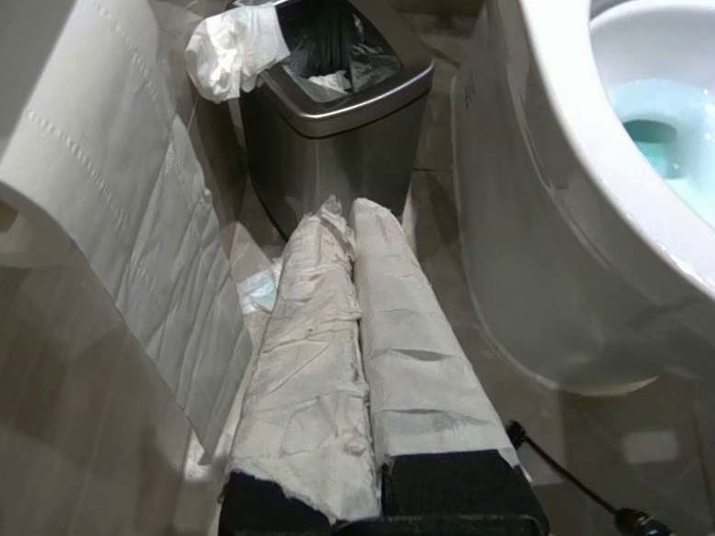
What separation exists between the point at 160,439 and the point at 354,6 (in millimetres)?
544

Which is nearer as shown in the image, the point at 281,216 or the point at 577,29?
the point at 577,29

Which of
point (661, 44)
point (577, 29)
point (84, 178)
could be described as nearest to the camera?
point (84, 178)

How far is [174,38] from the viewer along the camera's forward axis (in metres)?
0.55

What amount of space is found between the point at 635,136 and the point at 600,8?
17.7 cm

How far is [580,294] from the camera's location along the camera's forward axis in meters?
0.57

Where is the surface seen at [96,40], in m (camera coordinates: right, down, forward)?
(-0.091, -0.079, 0.197)

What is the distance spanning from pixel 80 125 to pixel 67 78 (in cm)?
1.5

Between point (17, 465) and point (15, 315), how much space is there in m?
0.10

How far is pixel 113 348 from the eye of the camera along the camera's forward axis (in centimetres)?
47.6

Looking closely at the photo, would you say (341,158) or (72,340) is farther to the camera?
(341,158)

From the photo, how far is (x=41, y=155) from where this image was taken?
171 mm

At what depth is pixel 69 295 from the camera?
39.3 centimetres

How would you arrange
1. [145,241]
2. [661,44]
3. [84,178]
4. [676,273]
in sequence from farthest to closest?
1. [661,44]
2. [676,273]
3. [145,241]
4. [84,178]

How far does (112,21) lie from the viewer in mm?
204

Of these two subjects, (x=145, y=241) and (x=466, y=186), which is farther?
(x=466, y=186)

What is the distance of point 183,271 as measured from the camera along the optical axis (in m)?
0.30

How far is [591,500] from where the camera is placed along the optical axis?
0.72 meters

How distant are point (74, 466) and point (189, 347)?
18.5cm

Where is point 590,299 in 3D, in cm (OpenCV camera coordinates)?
(20.4, 2.8, 55.5)

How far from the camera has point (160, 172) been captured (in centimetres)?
25.8

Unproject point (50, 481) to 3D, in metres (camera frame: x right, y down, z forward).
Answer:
(-0.211, 0.147, 0.390)

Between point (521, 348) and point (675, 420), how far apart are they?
197mm
